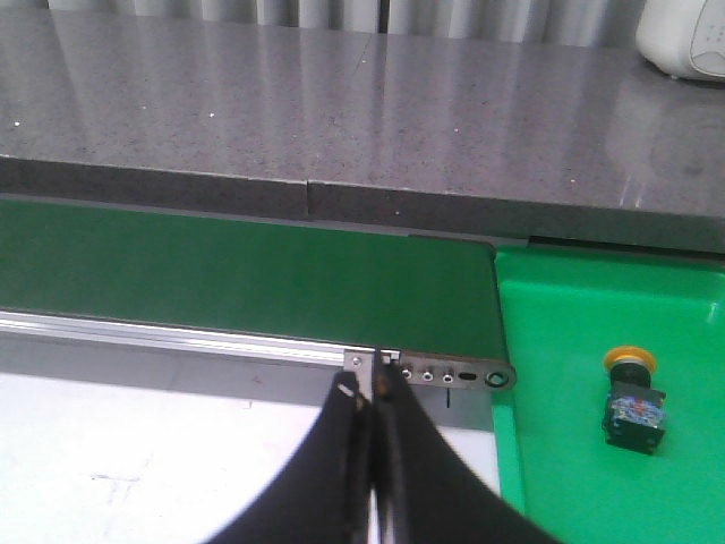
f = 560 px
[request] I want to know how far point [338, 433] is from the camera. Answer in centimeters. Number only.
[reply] 8.6
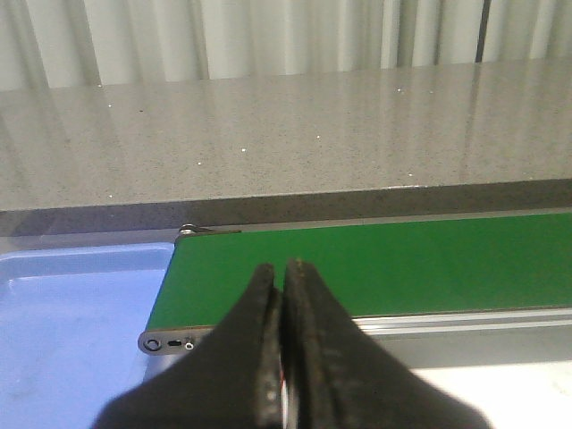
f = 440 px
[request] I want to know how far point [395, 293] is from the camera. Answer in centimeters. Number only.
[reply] 41.6
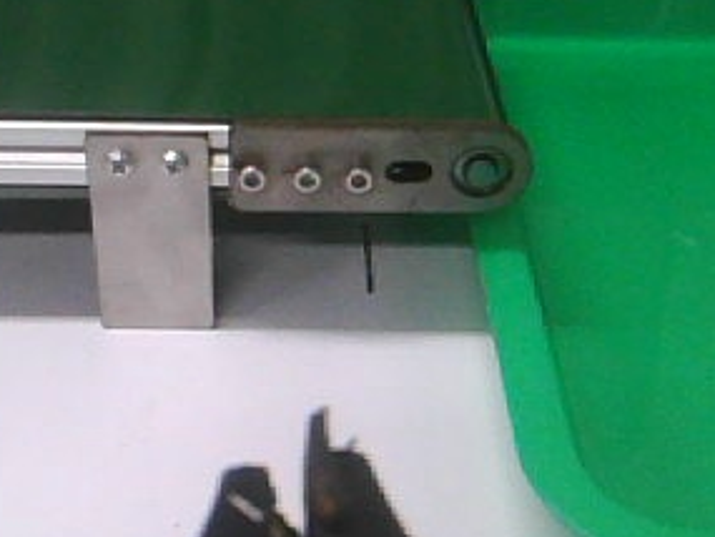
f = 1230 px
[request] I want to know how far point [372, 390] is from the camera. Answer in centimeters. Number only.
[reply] 34.9
